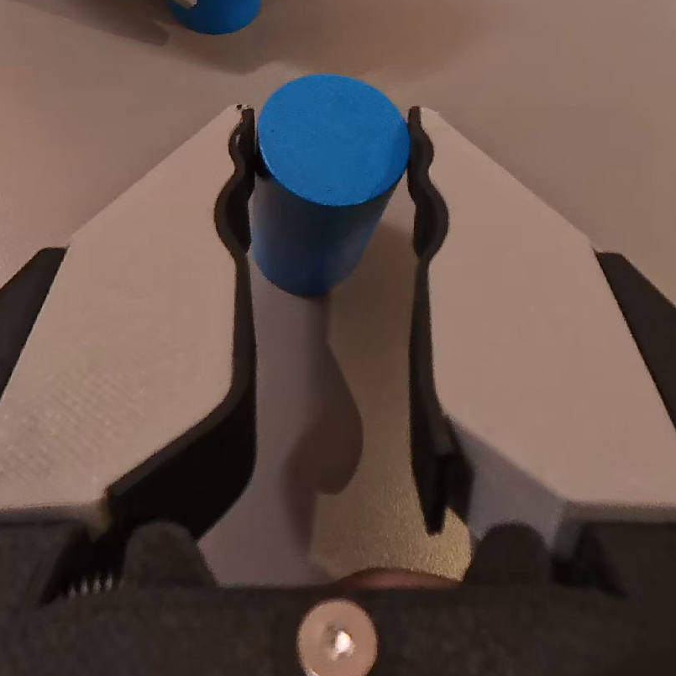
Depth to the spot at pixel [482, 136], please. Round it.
It's about 20 centimeters away.
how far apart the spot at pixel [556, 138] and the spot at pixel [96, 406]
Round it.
It's about 17 centimeters.
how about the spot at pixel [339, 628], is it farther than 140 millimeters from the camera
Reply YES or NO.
NO
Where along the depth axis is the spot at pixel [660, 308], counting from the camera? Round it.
Estimated at 9 centimeters.
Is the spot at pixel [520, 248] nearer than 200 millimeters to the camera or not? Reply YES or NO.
YES
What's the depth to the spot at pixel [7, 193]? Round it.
It's roughly 17 centimeters from the lens.
